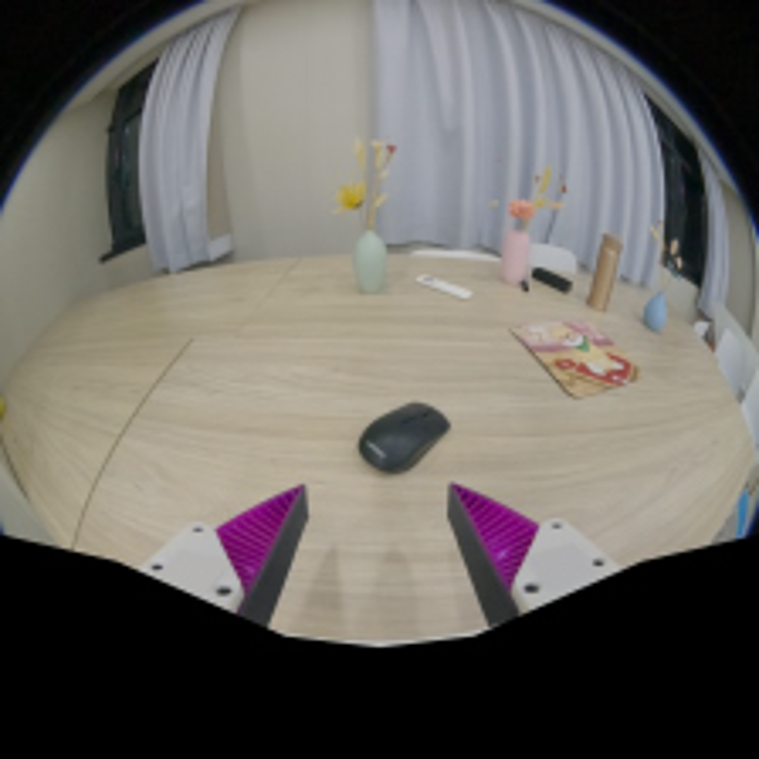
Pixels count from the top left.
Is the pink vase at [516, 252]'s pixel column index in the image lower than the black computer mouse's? no
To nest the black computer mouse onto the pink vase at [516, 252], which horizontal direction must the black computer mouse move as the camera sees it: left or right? right
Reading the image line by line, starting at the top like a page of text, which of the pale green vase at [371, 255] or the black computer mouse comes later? the black computer mouse
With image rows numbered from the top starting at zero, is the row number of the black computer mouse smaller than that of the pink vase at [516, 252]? no
